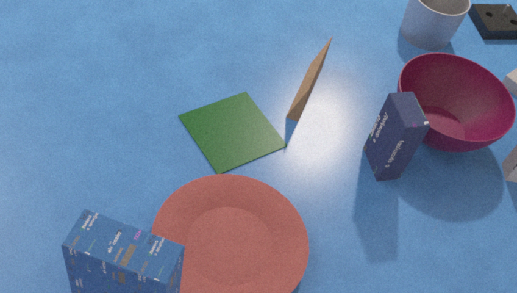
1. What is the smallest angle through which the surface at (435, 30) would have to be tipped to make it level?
88 degrees.
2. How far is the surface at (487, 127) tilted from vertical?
35 degrees.
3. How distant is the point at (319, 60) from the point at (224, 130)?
15.2 cm.
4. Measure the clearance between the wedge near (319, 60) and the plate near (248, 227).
11.6 cm.
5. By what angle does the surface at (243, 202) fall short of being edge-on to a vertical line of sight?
64 degrees.
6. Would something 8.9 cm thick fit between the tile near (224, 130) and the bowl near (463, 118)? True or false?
True.
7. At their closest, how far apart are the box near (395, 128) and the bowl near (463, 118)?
1.1 cm.
